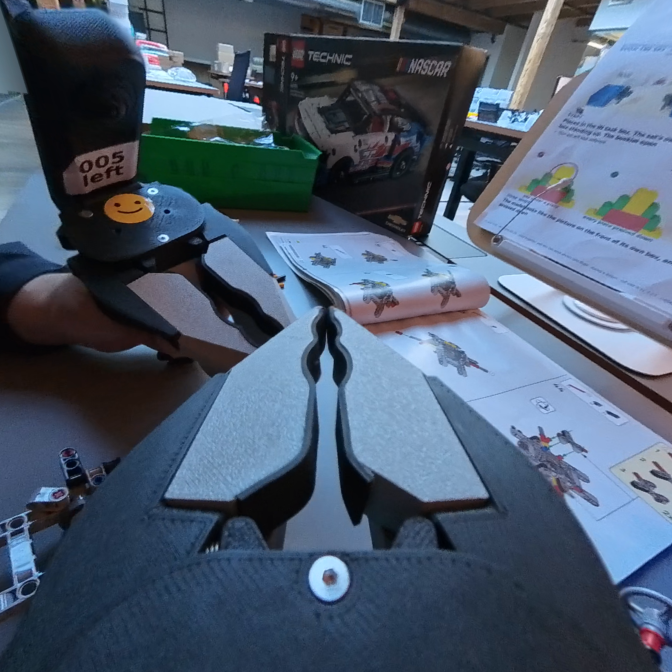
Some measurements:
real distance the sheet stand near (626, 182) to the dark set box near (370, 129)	39.5cm.
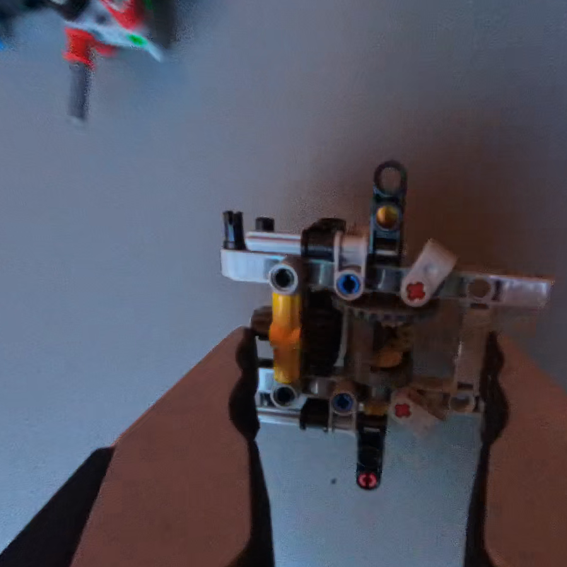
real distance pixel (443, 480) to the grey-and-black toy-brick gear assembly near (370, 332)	6.8cm.
